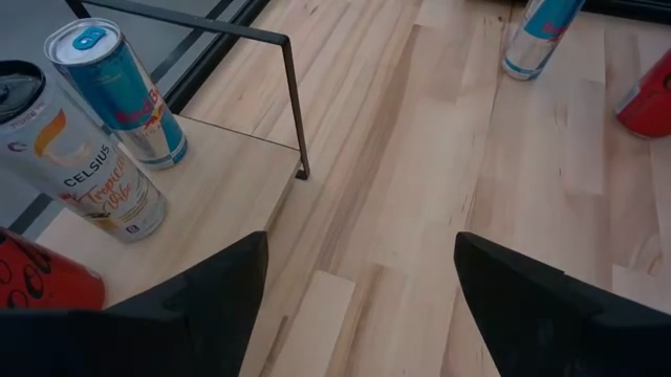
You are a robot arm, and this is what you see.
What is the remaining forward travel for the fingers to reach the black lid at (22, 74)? 111 millimeters
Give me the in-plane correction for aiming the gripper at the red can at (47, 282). left: 203 millimeters; down: 78 millimeters
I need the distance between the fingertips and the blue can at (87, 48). 262 millimeters
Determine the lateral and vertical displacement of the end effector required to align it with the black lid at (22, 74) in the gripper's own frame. left: 195 millimeters; up: 52 millimeters
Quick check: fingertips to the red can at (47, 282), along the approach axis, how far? 92 millimeters
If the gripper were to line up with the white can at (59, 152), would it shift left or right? left
